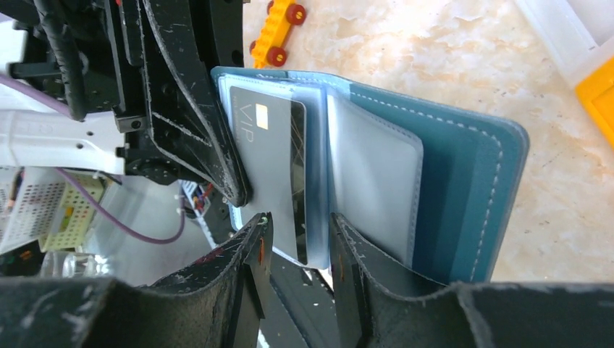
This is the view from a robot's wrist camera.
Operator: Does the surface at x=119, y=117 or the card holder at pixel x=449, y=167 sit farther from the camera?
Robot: the surface at x=119, y=117
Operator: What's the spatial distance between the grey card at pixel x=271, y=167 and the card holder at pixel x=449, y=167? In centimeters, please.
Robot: roughly 8.2 centimeters
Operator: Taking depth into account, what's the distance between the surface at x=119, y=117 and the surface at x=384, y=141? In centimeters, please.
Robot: roughly 16.6 centimeters
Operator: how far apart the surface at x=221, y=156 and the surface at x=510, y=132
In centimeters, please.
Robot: roughly 12.9 centimeters
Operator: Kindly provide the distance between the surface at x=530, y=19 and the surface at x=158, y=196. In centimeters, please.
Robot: roughly 62.9 centimeters
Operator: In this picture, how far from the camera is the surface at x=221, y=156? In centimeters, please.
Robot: roughly 16.4 centimeters
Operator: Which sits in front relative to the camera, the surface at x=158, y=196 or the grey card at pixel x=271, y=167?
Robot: the grey card at pixel x=271, y=167
